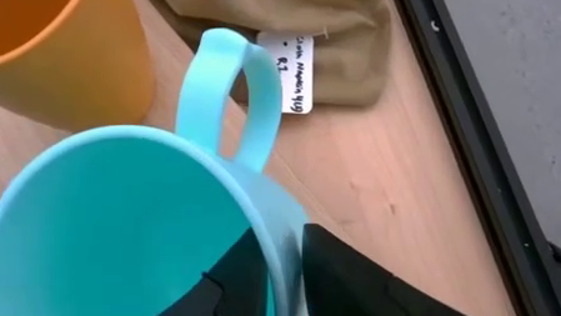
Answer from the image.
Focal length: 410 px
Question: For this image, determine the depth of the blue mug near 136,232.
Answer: The blue mug near 136,232 sits about 14.7 centimetres away.

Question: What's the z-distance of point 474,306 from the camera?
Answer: 23.3 centimetres, roughly.

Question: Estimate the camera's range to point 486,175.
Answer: Close to 23.9 centimetres.

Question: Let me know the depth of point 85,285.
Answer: Its depth is about 13.1 centimetres.

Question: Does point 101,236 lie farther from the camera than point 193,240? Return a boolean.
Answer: False

